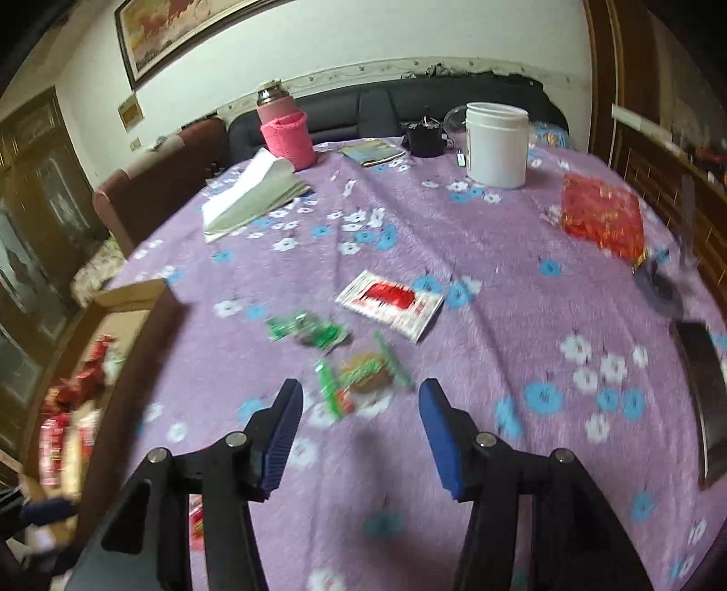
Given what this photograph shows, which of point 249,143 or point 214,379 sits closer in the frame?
point 214,379

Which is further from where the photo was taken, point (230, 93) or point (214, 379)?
point (230, 93)

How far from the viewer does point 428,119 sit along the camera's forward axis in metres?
0.376

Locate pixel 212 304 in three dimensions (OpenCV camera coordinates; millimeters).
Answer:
(-145, -9, 250)

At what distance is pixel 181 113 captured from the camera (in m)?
1.319

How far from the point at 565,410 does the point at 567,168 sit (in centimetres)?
41.1

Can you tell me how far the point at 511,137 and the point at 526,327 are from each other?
236 mm

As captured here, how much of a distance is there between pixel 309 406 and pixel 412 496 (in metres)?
0.084

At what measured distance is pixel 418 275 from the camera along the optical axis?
215 mm

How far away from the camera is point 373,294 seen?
0.208 metres

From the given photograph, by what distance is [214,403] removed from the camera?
179mm

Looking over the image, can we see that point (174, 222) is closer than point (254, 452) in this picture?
No

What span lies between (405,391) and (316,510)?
0.290 feet

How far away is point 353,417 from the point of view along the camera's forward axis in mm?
158

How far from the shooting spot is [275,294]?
0.784 ft

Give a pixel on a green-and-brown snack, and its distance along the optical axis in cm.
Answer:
(366, 375), 15.9 cm

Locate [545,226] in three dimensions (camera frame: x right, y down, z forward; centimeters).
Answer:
(19.8, -9.2, 23.8)

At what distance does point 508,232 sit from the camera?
0.240m
